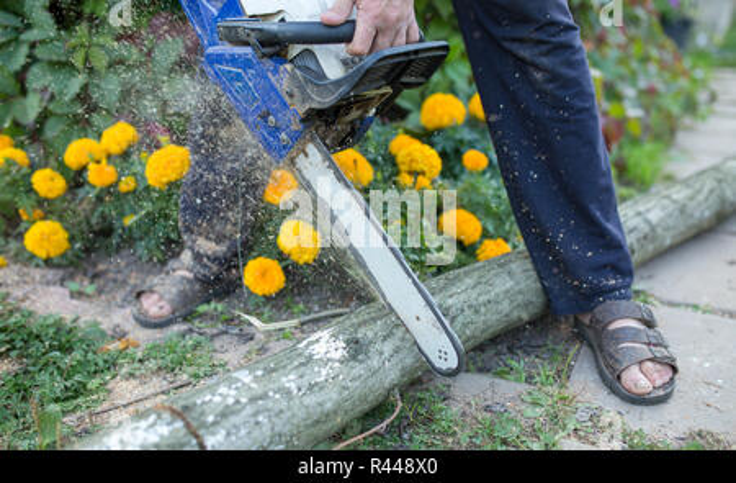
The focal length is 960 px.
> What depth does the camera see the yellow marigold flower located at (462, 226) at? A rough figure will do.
155 cm
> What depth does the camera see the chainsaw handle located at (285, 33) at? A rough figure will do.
115 cm
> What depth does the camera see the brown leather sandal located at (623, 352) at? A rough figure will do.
136 cm
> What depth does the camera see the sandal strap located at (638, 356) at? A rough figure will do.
135 cm
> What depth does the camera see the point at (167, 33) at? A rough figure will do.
159 cm
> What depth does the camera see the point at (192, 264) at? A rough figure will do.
156 cm
